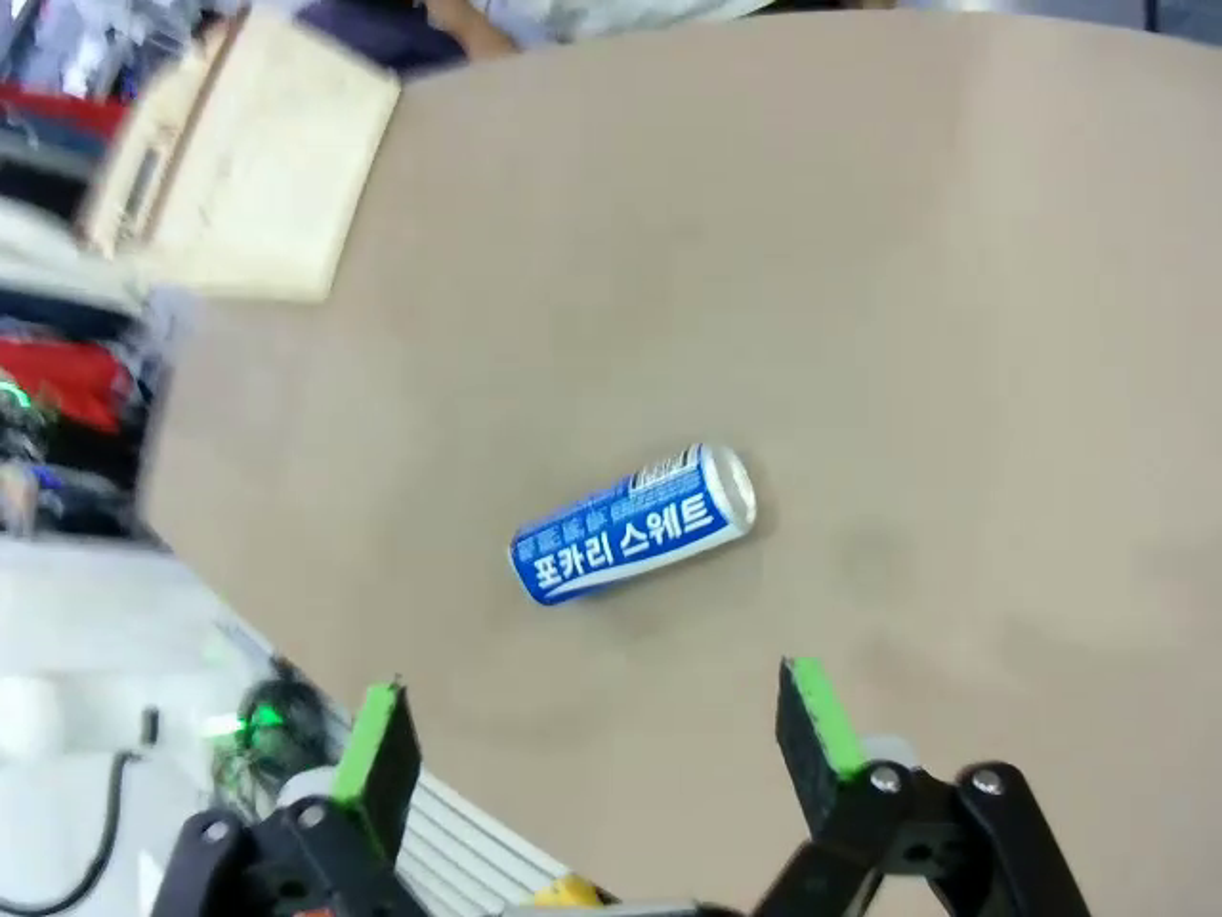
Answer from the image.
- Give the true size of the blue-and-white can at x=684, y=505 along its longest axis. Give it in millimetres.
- 139 mm
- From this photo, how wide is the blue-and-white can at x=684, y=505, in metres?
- 0.048 m
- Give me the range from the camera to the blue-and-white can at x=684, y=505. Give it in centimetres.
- 33.1 cm
